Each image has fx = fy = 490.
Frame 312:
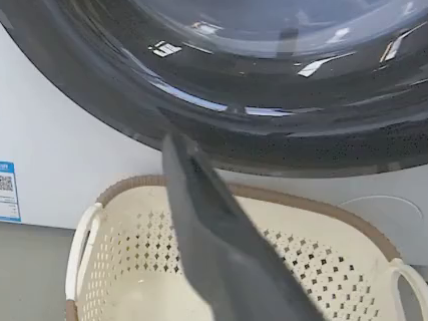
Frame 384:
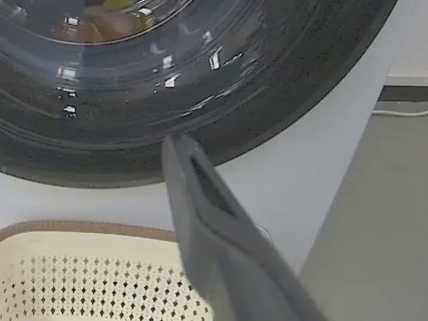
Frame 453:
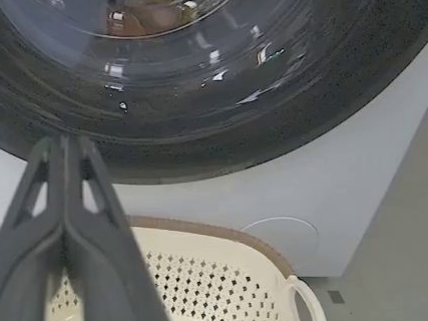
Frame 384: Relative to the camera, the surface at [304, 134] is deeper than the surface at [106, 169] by 0.089 meters.
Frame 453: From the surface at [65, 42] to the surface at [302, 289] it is 0.349 meters.
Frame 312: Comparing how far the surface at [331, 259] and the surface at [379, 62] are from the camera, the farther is the surface at [331, 259].
